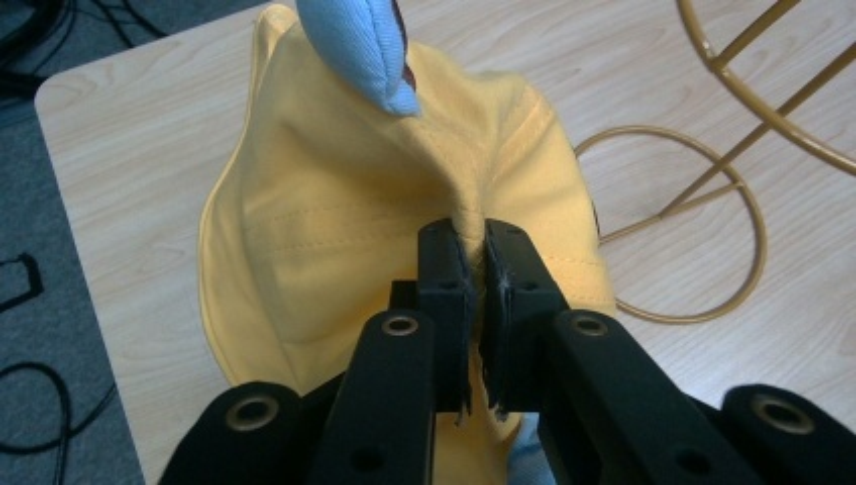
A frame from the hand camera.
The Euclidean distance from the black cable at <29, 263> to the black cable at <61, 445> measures 38 cm.
